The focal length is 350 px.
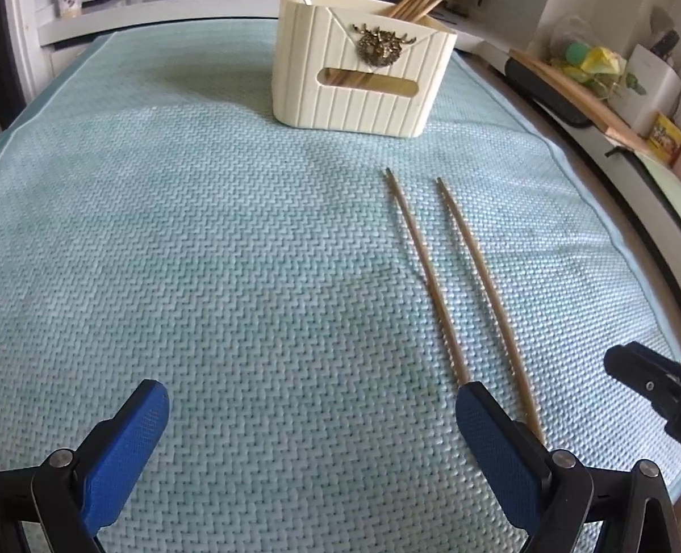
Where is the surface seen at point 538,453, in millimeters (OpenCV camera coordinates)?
(51, 44, 70)

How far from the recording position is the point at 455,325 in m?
0.219

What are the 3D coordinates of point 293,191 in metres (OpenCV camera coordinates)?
(-0.036, -0.066, 0.266)

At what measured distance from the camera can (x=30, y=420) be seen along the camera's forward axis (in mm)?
122

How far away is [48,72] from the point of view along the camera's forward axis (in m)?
0.484

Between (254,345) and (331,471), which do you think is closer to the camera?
(331,471)

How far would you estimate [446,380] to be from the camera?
192mm

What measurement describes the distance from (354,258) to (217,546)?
7.43 inches

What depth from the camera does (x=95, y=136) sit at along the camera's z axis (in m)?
0.267

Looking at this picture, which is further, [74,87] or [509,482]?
[74,87]

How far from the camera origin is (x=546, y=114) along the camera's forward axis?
55.6 centimetres

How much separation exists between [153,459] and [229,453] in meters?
0.039

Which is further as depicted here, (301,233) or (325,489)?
(301,233)

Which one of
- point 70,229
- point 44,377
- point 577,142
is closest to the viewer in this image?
point 44,377

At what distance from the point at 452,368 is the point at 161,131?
32.2 centimetres

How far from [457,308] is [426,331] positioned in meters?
0.034

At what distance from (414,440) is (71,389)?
0.187 meters

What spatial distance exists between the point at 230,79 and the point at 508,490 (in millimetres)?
467

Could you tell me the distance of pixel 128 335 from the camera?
0.556ft

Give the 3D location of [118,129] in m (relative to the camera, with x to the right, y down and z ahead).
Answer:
(-0.217, -0.149, 0.277)

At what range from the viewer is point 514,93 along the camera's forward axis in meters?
0.611

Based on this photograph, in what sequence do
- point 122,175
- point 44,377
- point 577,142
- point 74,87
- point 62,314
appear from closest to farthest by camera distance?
point 44,377 → point 62,314 → point 122,175 → point 74,87 → point 577,142

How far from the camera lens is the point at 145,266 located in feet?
0.650
